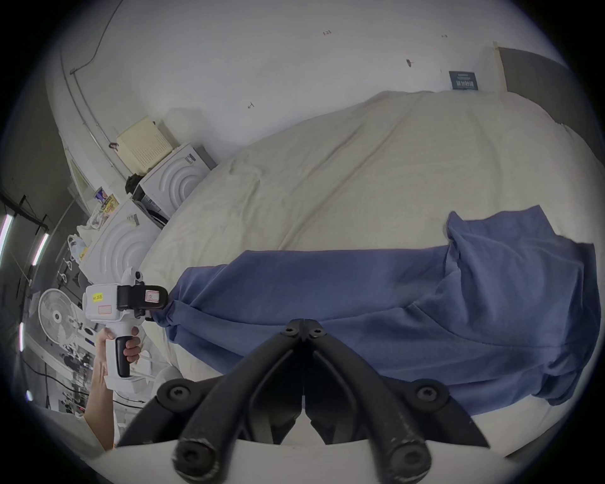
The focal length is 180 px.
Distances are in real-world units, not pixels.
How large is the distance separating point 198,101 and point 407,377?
1.680 m

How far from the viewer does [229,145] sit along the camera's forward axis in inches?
48.46

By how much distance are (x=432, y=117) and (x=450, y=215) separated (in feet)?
1.244

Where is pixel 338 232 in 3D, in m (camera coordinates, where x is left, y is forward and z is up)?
(-0.048, 0.233, 0.013)

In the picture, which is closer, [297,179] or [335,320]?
[335,320]

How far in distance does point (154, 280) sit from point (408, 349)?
67.7cm

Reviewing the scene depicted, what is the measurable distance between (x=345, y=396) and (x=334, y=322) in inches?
4.21

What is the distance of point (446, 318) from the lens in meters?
0.104

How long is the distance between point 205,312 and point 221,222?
10.21 inches

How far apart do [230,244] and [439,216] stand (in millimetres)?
351

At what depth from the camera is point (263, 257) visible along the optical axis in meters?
0.230

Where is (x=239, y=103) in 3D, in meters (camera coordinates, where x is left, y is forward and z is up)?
(0.423, 0.923, 0.938)

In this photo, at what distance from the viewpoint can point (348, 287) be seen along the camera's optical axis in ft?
0.567

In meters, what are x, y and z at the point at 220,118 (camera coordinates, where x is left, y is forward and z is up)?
(0.610, 1.043, 0.921)

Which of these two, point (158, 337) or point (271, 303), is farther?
point (158, 337)

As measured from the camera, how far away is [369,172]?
11.04 inches

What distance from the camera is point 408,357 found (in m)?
0.104

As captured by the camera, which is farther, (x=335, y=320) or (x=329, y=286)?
(x=329, y=286)

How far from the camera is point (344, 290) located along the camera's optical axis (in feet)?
0.566

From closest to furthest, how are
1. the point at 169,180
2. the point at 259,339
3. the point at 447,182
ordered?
the point at 259,339 < the point at 447,182 < the point at 169,180

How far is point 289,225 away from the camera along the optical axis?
0.286 meters

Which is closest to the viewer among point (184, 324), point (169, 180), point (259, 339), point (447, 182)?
point (259, 339)

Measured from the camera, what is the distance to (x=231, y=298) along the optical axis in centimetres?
22.0
